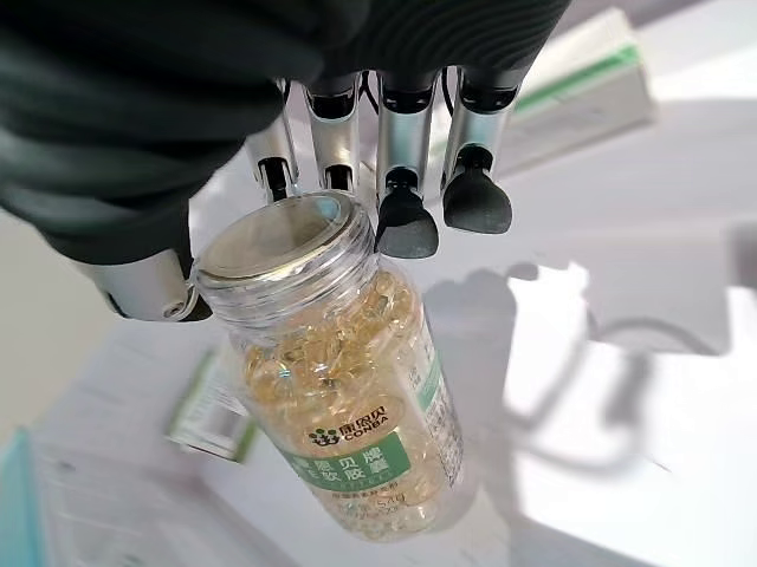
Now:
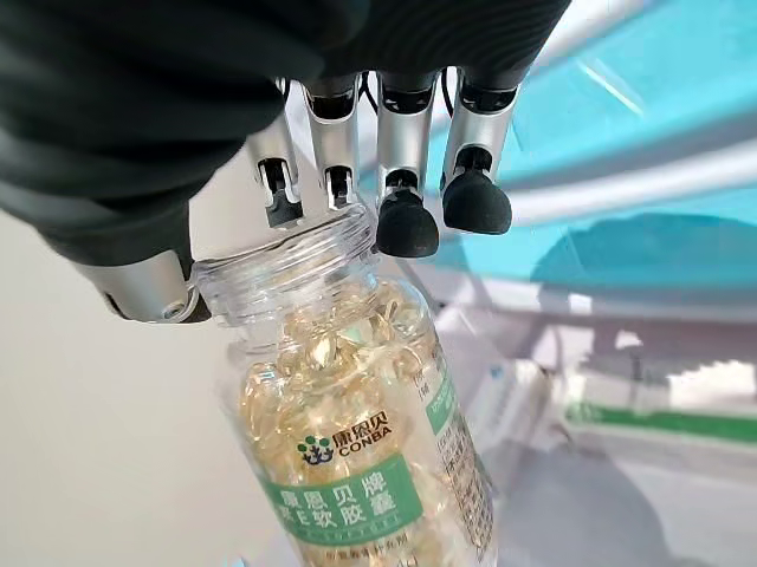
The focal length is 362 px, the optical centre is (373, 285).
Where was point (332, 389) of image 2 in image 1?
moved
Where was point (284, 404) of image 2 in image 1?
moved
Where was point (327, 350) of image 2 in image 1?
moved
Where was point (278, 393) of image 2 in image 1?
moved
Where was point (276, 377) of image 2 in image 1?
moved
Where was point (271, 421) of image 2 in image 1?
moved
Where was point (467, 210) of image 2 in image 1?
on the gripper
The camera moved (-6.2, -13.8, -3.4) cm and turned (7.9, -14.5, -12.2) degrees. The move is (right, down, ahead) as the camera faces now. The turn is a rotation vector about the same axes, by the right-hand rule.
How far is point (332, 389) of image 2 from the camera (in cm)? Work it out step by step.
In image 1: it moved, so can't triangulate
Depth by eye ≈ 8.0 cm
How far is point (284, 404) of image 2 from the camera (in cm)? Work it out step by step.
In image 1: it moved, so can't triangulate
Depth by eye ≈ 8.0 cm
